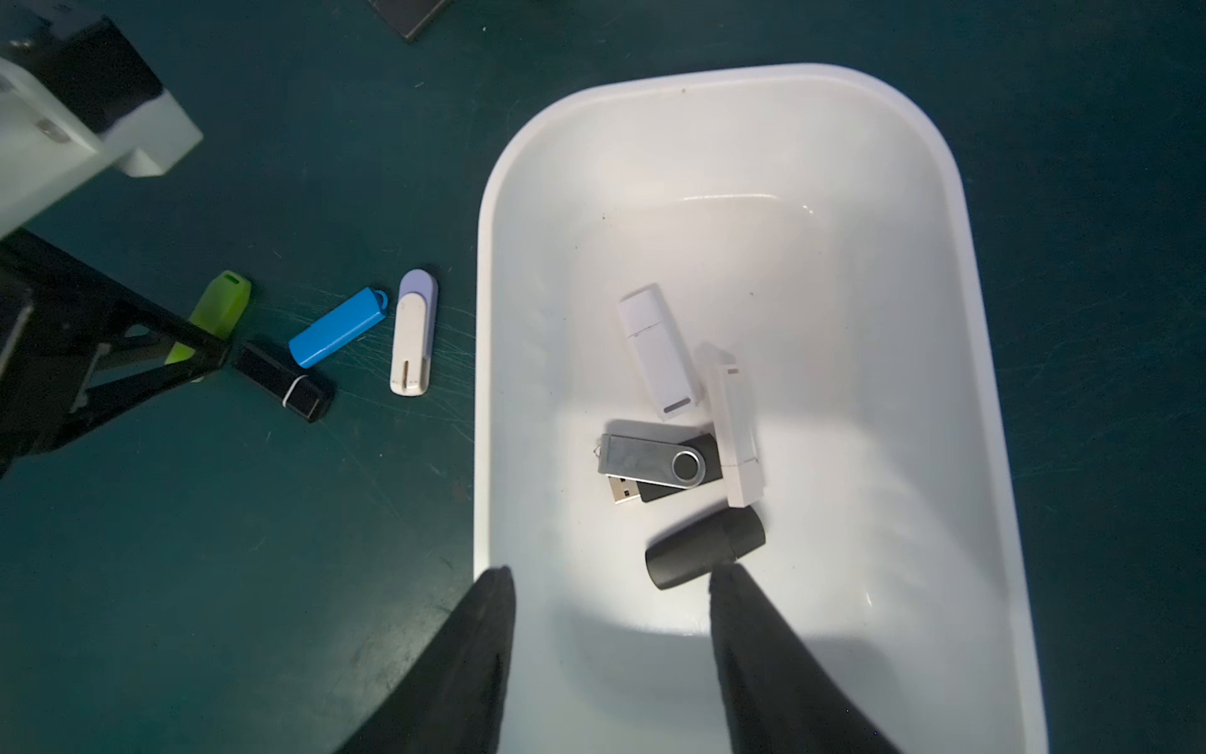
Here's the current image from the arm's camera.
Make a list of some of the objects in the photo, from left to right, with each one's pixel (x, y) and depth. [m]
blue USB stick: [367, 308]; 0.223 m
white USB stick: [416, 308]; 0.219 m
white USB stick: [651, 338]; 0.209 m
white USB stick: [743, 478]; 0.191 m
white plastic bin: [808, 225]; 0.208 m

